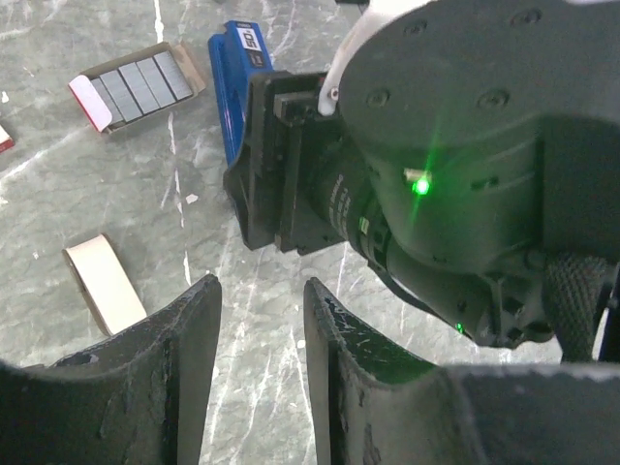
Operator: how far point (x=442, y=153) from point (x=263, y=130)
[meters]
Robot: 0.120 m.
Operator: If I'm looking through this camera, how far away is point (x=554, y=206)? [meters]
Robot: 0.108 m.
Operator: Estimate depth: point (x=405, y=216). [meters]
Robot: 0.121 m.
Operator: Tell me the distance from the camera to point (x=442, y=153). [meters]
Robot: 0.095 m.
Operator: How far from the camera would you say point (x=584, y=239) is? [meters]
Robot: 0.115 m.
